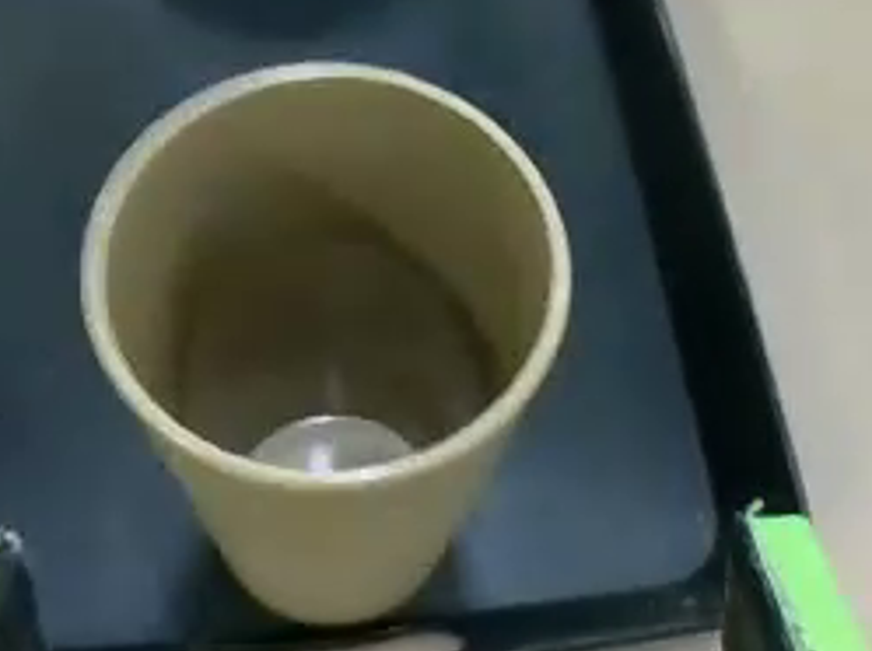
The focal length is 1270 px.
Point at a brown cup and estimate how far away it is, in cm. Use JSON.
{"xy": [327, 253], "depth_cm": 30.1}
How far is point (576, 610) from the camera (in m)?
0.351
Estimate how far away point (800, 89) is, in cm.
48.2
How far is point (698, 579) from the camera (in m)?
0.364
